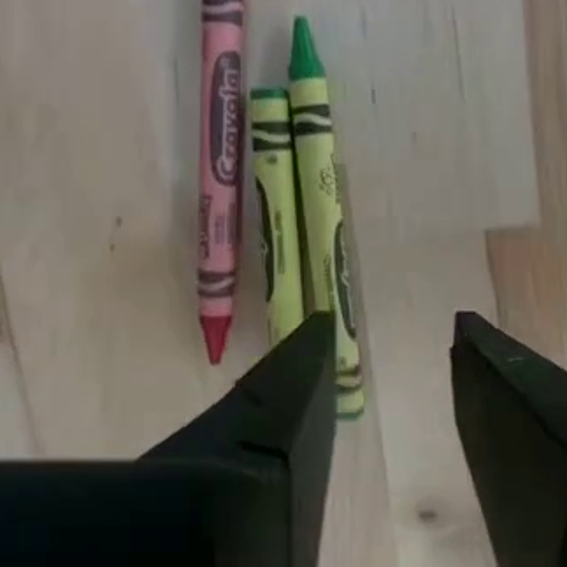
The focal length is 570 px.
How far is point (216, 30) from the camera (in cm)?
12.3
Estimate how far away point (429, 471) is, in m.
0.146
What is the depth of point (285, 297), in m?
0.132
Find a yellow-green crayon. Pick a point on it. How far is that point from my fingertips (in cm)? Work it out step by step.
Where the fingertips would meet: at (406, 345), depth ≈ 10.9 cm
Yellow-green crayon: at (329, 260), depth ≈ 13.2 cm
Forward = object depth − fingertip depth = 13.2 − 10.9 = 2.3 cm
Right of the fingertips ≈ -1.5 cm
Down from the fingertips ≈ -1.5 cm
Total distance = √(forward² + right² + down²) = √(2.3² + (-1.5)² + (-1.5)²) = 3.1 cm
